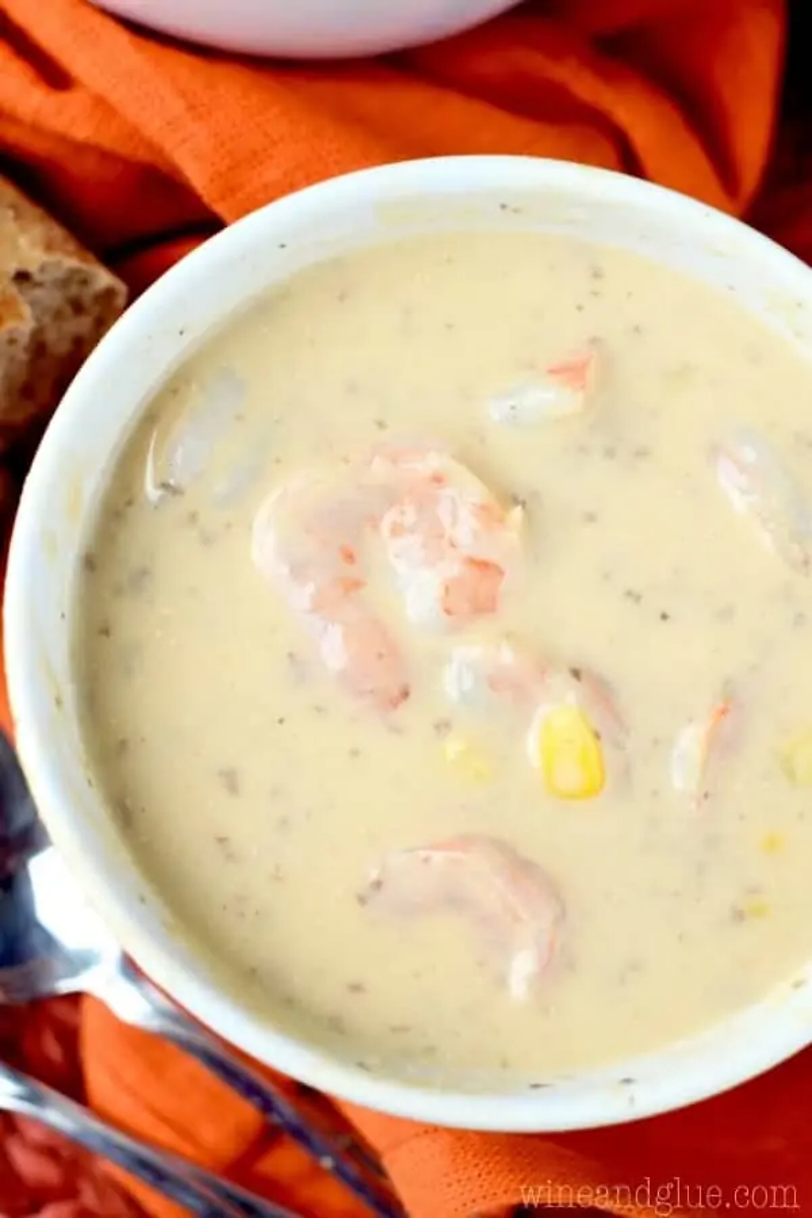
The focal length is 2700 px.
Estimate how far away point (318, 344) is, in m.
0.33
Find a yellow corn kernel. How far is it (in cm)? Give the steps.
Location: (570, 754)
Edges: (558, 707), (581, 799)
Apparent size = √((581 - 558)² + (799 - 707)²) = 95 px
Actual size ≈ 1.1 cm
Depth = focal length · actual size / apparent size = 2700 · 1.1 / 95 = 31.3 cm
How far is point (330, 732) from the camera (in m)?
0.32
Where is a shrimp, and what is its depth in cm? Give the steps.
Location: (330, 581)
Edges: (290, 481), (382, 708)
Apparent size = √((382 - 290)² + (708 - 481)²) = 245 px
Actual size ≈ 2.9 cm
Depth = focal length · actual size / apparent size = 2700 · 2.9 / 245 = 32.0 cm
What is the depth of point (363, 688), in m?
0.32
